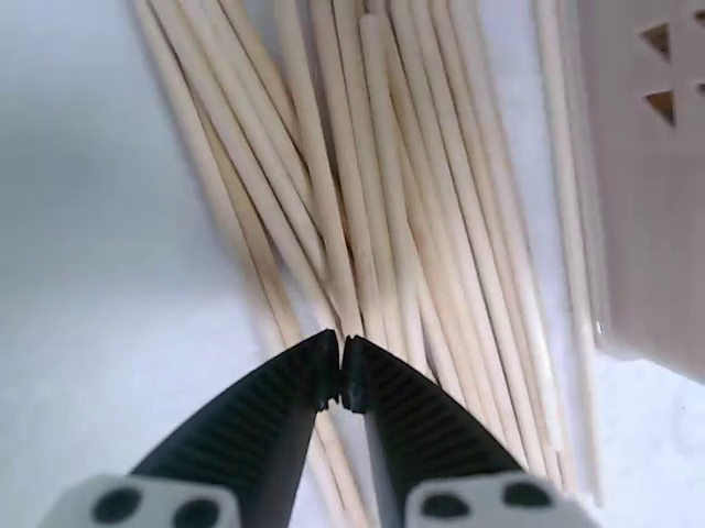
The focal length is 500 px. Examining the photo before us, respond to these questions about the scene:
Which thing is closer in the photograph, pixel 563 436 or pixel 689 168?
pixel 689 168

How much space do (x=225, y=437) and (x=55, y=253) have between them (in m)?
0.075

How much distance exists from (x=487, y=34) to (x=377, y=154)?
0.049m

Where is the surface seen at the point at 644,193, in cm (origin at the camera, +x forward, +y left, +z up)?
(13.8, -7.8, 2.0)

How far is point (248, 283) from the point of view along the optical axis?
139mm

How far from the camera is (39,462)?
0.440 feet

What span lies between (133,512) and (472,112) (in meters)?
0.128

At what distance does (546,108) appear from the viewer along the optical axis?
0.156 metres

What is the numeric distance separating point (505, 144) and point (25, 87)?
0.424 feet

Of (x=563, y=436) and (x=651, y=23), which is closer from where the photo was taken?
(x=651, y=23)

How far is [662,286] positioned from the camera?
0.140 meters

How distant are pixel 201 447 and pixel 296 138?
8.5 centimetres

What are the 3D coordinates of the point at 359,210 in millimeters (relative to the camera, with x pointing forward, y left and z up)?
(144, 1, 16)

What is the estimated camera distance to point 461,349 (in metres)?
0.156

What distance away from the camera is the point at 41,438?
133mm

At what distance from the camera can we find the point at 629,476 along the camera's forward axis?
7.31 inches

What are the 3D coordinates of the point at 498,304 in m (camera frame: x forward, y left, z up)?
(0.158, -0.043, -0.013)

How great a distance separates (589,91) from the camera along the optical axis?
151mm

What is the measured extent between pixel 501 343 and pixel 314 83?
9.8 centimetres

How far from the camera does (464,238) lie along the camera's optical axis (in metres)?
0.152
